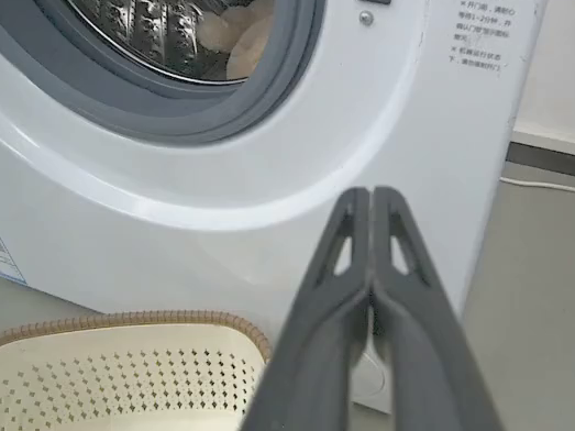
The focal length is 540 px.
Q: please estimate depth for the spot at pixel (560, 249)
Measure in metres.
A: About 0.779 metres.
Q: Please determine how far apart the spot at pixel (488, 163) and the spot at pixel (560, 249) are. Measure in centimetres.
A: About 54.0 centimetres.
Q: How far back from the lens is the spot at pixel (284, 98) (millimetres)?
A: About 396 millimetres.
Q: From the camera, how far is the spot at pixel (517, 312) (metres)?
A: About 0.707 metres.
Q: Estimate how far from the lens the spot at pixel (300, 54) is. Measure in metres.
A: About 0.359 metres.
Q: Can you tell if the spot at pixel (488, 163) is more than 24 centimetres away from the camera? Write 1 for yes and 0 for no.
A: 1
